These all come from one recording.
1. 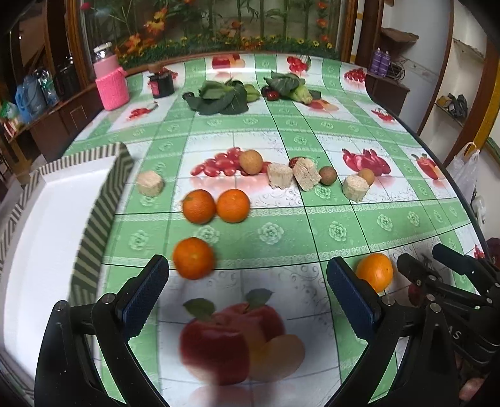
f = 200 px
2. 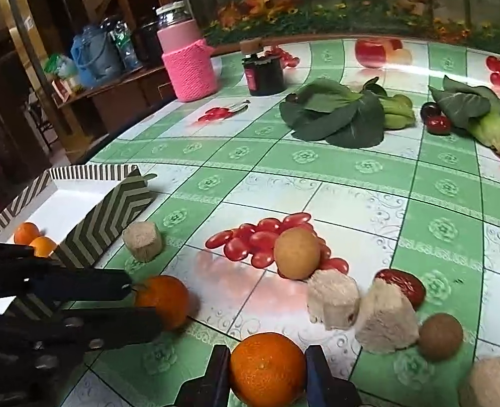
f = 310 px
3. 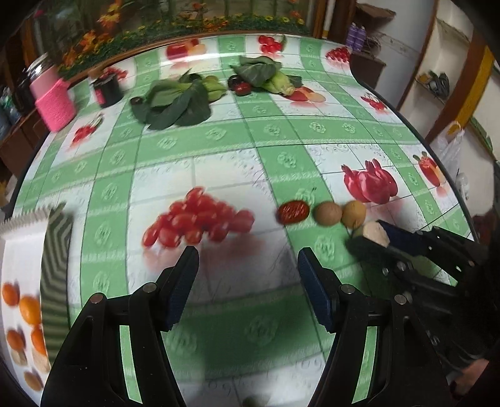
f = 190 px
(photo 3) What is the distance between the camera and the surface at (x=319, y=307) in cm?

About 7.6 cm.

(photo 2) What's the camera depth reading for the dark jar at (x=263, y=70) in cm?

About 43.1 cm.

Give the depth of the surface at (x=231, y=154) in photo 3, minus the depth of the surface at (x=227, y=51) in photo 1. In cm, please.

-74.6 cm.

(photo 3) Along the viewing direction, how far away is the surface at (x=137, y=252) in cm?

About 13.8 cm.

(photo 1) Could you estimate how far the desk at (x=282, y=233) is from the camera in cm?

About 17.7 cm.

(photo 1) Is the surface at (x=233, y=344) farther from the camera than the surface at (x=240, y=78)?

No.

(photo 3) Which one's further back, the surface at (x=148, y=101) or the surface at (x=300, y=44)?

The surface at (x=300, y=44).

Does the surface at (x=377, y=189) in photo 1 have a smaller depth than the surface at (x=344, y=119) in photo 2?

Yes.

